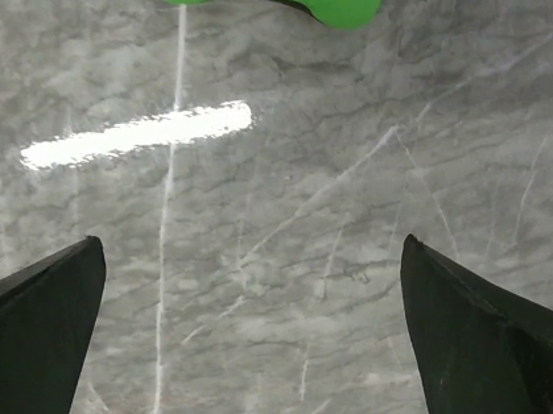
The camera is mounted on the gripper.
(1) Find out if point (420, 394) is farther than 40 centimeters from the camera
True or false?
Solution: false
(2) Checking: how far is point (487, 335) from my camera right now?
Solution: approx. 9.4 centimeters
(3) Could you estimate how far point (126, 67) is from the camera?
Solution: approx. 19.2 centimeters
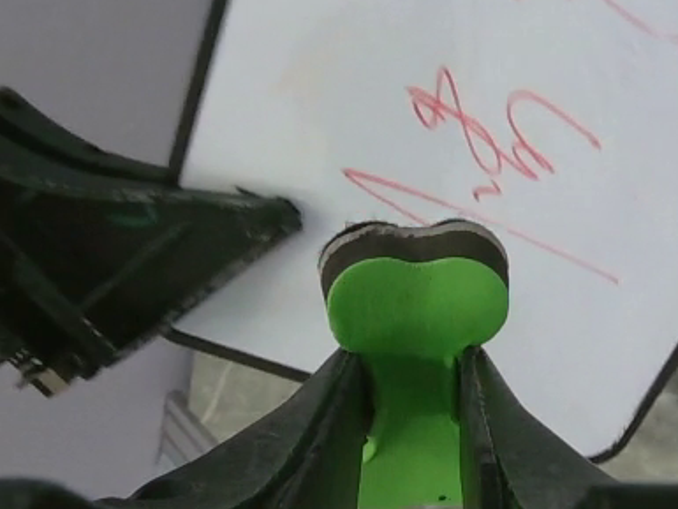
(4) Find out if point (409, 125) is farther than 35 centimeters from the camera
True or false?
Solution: false
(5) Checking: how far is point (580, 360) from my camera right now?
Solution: approx. 26.8 centimeters
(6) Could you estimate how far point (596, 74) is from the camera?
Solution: approx. 22.8 centimeters
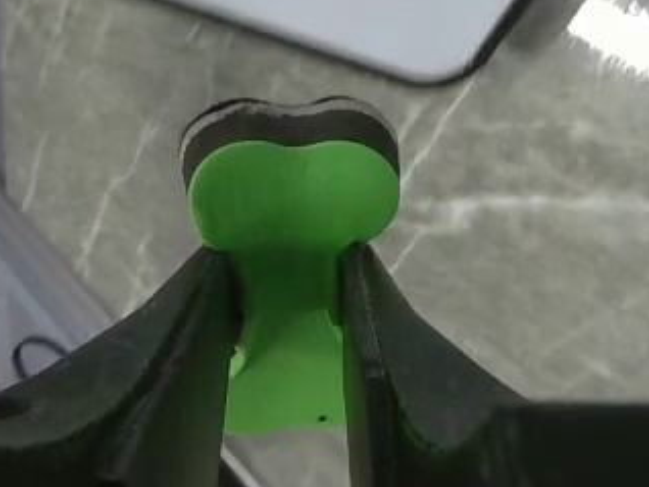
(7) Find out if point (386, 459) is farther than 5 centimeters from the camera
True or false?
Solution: true
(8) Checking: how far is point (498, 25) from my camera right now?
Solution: approx. 25.3 centimeters
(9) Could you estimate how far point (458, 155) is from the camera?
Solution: approx. 31.2 centimeters
